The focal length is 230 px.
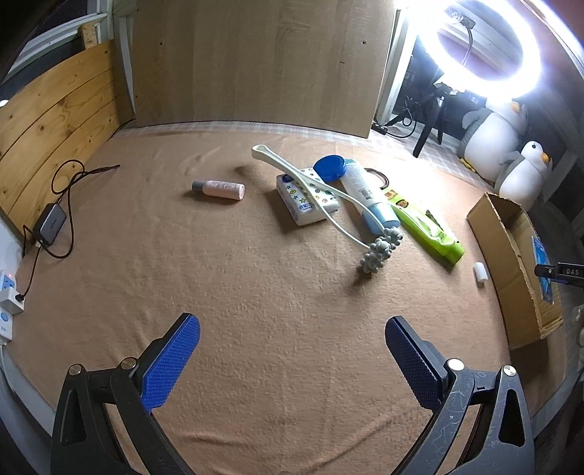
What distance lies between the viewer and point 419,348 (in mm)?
74

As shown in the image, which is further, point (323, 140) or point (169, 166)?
point (323, 140)

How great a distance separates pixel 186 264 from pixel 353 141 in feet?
1.238

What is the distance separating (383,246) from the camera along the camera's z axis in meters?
0.213

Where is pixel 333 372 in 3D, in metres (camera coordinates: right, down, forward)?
(0.037, 0.113, 0.183)

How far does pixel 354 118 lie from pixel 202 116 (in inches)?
12.72

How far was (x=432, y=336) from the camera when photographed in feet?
0.670

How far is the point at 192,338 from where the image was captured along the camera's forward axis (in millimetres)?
98

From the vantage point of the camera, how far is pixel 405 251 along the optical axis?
264 mm

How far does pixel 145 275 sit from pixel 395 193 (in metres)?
0.363

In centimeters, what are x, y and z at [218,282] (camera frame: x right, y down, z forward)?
(-7.7, 3.5, 22.1)

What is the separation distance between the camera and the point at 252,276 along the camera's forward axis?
0.752 feet

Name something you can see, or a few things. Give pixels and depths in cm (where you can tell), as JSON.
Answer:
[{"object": "green tube", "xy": [427, 228], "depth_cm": 27.2}, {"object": "power strip", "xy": [11, 292]}, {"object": "blue-capped white tube", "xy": [369, 197], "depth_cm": 27.1}, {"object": "small white cap", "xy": [481, 271], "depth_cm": 24.6}, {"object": "ring light", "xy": [485, 48]}, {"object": "tissue pack", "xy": [308, 199], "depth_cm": 25.6}]

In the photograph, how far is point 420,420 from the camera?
15.1 centimetres

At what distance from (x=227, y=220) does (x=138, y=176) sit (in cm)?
20.4

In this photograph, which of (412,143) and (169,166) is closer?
(169,166)

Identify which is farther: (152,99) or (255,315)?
(152,99)

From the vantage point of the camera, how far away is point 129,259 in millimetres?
221
